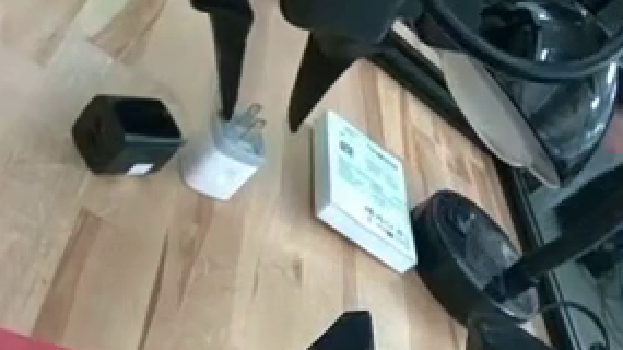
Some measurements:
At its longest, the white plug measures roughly 5.5 cm.
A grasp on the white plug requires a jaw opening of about 3.3 cm.
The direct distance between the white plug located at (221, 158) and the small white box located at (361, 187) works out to 13.7 cm.
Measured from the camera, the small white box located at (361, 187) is 50.4 cm away.
